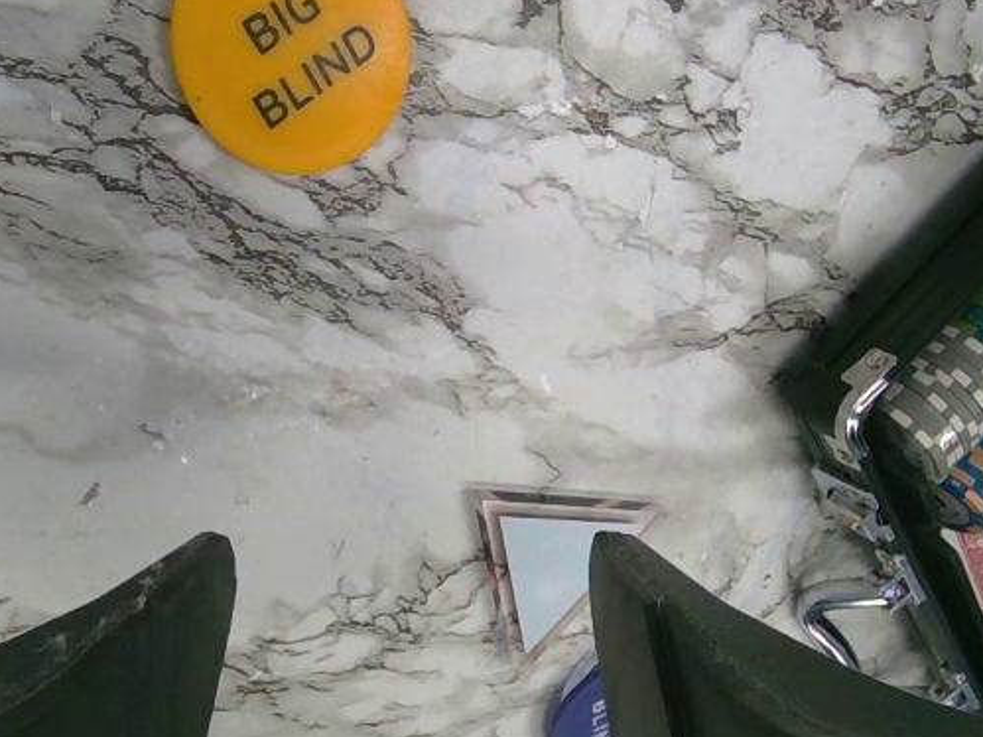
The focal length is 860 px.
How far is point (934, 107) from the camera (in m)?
0.258
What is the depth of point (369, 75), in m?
0.176
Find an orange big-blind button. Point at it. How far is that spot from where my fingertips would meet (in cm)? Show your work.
Where the fingertips would meet: pixel (415, 552), depth ≈ 14.9 cm
Orange big-blind button: pixel (290, 28), depth ≈ 16.6 cm
Ahead = object depth - fingertip depth = 16.6 - 14.9 = 1.7 cm
Right of the fingertips ≈ -2.5 cm
Down from the fingertips ≈ -10.0 cm
Total distance = sqrt(ahead^2 + right^2 + down^2) = sqrt(1.7^2 + (-2.5)^2 + (-10.0)^2) = 10.4 cm
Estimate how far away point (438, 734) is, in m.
0.277
